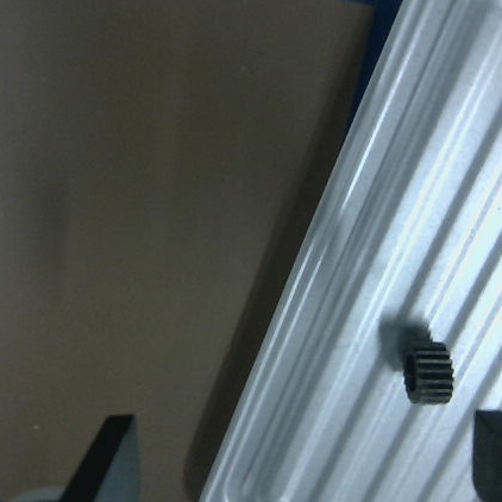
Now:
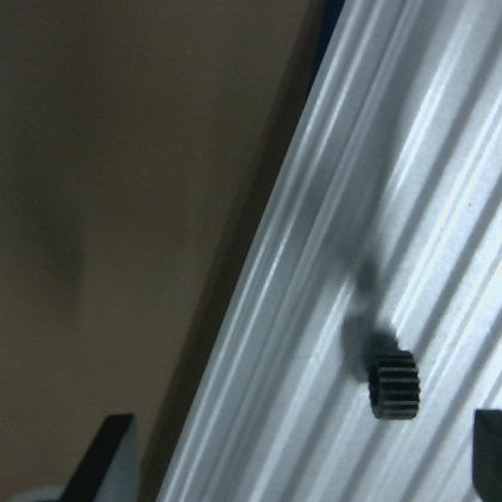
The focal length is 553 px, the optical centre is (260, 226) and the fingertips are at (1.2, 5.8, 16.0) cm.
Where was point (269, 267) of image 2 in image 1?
[315, 264]
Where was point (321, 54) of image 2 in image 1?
[367, 71]
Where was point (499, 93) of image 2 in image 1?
out of view
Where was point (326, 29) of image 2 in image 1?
[372, 49]
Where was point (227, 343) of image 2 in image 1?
[277, 334]
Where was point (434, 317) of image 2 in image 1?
[465, 310]
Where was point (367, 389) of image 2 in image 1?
[401, 376]
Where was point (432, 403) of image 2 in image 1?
[461, 388]
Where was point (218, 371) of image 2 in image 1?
[267, 360]
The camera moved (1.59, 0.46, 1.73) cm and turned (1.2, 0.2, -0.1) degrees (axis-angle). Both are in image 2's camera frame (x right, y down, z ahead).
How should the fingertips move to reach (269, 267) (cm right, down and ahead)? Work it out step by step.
Same point in image 1: (315, 264)
Lens distortion: small
Corrected for the turn = (315, 264) rotated by (-1.2, -0.2, 0.1) degrees = (313, 276)
Parallax in x = 313 - 269 = 44 px
Pixels from centre = 313 - 260 = 53 px
Depth = (focal length * move right - pixels from centre * move ahead) / parallax = (553 * 1.59 - 53 * 1.73) / 44 = (879.27 - 91.69) / 44 = 787.58 / 44 = 17.9 cm
Right of the camera = (x - centre x) * depth / focal length = (269 - 260) * 17.9 / 553 = 0.3 cm
Down from the camera = (y - centre y) * depth / focal length = (267 - 226) * 17.9 / 553 = 1.3 cm
Offset = (right, down, depth) - fingertips = (0.3, 1.3, 17.9) - (1.2, 5.8, 16.0) = (-0.9, -4.5, 1.9) cm
Between the fingers? no
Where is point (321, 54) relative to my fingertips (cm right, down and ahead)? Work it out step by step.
Same point in image 1: (367, 71)
Lens distortion: small
Corrected for the turn = (367, 71) rotated by (-1.2, -0.2, 0.1) degrees = (365, 84)
Parallax in x = 365 - 321 = 44 px
Pixels from centre = 365 - 260 = 105 px
Depth = (focal length * move right - pixels from centre * move ahead) / parallax = (553 * 1.59 - 105 * 1.73) / 44 = (879.27 - 181.65) / 44 = 697.62 / 44 = 15.9 cm
Right of the camera = (x - centre x) * depth / focal length = (321 - 260) * 15.9 / 553 = 1.8 cm
Down from the camera = (y - centre y) * depth / focal length = (54 - 226) * 15.9 / 553 = -4.9 cm
Offset = (right, down, depth) - fingertips = (1.8, -4.9, 15.9) - (1.2, 5.8, 16.0) = (0.6, -10.7, -0.1) cm
Between the fingers? no
